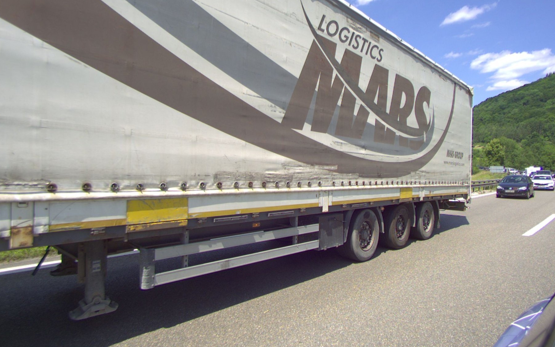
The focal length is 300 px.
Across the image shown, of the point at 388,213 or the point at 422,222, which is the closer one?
the point at 388,213

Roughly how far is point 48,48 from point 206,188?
1.61m

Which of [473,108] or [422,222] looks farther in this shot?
[473,108]

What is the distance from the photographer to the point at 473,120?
29.0 ft

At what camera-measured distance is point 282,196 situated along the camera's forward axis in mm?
3780

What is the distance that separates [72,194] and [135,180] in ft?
1.55

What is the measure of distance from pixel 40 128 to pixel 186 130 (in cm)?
112

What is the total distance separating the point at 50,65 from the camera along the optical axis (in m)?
2.20

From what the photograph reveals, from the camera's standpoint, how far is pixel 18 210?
2.08 metres

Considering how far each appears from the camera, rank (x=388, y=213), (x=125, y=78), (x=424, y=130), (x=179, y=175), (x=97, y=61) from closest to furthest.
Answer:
1. (x=97, y=61)
2. (x=125, y=78)
3. (x=179, y=175)
4. (x=388, y=213)
5. (x=424, y=130)

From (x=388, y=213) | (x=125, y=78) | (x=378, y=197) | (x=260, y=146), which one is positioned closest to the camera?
(x=125, y=78)

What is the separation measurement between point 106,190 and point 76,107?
65 centimetres

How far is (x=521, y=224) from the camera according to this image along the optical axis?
883 cm

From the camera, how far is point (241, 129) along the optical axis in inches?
131

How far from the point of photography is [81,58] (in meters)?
2.31

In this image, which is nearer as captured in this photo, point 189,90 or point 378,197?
point 189,90

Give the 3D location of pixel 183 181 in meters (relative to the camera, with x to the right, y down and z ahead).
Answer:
(-0.89, 0.08, 2.88)

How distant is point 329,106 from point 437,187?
4301mm

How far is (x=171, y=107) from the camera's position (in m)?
2.83

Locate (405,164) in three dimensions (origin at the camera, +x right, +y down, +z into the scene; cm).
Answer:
(250, -17, 596)

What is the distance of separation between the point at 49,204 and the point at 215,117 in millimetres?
1569

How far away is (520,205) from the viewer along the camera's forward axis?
1404cm

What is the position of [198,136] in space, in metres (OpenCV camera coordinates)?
(-0.79, -0.35, 3.01)
